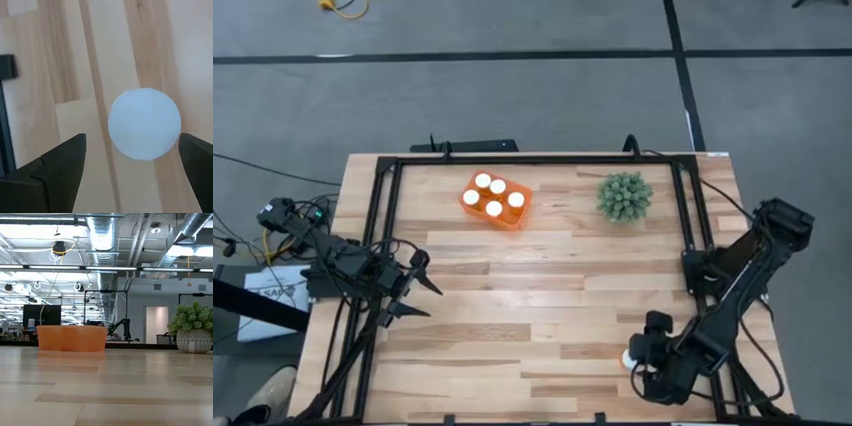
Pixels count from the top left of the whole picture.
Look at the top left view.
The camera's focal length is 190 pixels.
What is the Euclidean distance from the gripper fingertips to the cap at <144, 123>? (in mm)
16 millimetres

